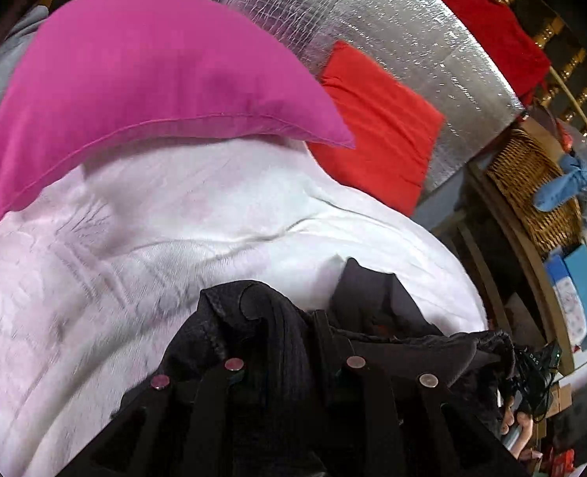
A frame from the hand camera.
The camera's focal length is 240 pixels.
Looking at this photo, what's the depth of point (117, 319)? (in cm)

13.9 centimetres.

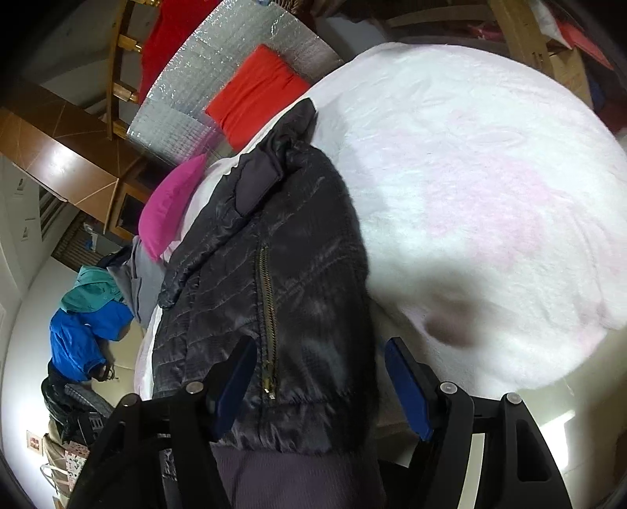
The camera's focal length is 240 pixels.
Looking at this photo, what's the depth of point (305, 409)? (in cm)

12.6 centimetres.

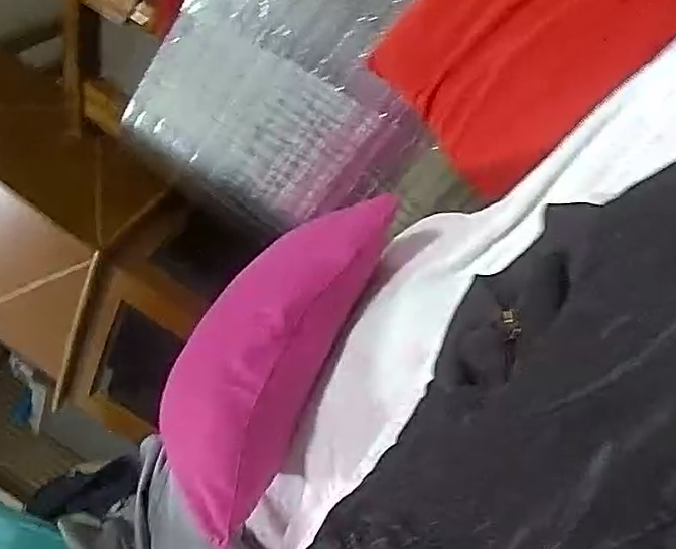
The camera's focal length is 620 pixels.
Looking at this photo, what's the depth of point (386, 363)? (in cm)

60.5 centimetres.

